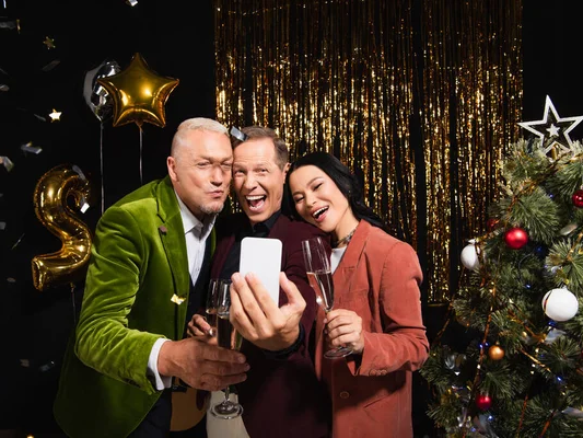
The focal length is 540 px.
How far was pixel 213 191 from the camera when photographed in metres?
2.15

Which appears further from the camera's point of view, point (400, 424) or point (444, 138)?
point (444, 138)

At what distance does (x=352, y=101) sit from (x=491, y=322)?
5.20 feet

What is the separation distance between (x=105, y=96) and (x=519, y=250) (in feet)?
7.18

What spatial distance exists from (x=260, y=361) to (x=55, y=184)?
1.70 m

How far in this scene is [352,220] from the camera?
2308 millimetres

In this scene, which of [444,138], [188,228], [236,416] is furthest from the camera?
[444,138]

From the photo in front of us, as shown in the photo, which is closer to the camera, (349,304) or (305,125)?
(349,304)

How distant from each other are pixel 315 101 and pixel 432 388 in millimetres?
1792

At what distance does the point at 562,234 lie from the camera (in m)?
2.09

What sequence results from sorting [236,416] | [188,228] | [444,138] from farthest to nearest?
1. [444,138]
2. [188,228]
3. [236,416]

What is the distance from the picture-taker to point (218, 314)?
5.15 ft

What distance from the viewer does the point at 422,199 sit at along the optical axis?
325cm

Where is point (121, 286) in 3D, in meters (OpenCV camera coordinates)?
(-0.61, 0.24, 1.94)

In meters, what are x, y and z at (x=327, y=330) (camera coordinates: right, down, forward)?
(0.12, 0.36, 1.74)

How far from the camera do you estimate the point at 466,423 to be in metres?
2.28

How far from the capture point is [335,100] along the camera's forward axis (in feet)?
10.6

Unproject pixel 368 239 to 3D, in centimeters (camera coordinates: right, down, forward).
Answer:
(30, 8, 212)

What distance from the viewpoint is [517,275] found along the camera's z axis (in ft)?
7.25

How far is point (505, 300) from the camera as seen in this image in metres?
2.17

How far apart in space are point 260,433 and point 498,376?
3.30 feet

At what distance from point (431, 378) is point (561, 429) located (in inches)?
22.1
